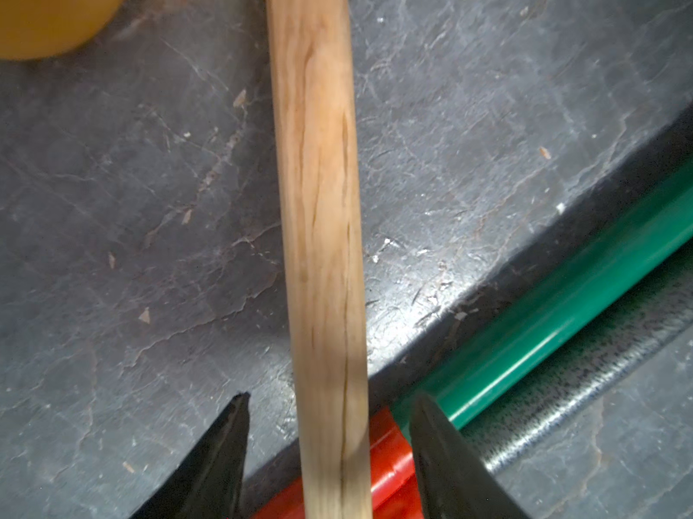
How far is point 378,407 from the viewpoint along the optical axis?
0.453 feet

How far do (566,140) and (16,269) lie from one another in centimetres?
23.0

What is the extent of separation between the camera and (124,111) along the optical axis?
100 mm

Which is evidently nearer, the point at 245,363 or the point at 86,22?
the point at 86,22

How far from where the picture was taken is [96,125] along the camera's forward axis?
0.325 ft

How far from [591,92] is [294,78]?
0.133 meters

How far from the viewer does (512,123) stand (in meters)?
0.128

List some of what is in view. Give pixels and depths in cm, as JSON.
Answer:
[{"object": "wooden handle", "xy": [322, 224], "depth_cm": 8.5}]

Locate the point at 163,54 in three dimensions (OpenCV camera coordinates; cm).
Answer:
(-6.6, -7.0, 9.9)

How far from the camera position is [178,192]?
10.8 cm

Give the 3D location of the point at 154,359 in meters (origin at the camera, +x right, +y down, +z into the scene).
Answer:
(-0.080, 0.039, 0.116)

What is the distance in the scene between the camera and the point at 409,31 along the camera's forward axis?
0.114 meters

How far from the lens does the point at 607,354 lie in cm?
12.5

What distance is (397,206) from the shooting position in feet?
0.409

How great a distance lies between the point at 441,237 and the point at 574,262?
54mm

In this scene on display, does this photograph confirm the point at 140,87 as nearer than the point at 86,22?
No

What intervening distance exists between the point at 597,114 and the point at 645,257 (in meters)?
0.061

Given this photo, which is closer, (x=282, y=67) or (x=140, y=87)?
(x=282, y=67)
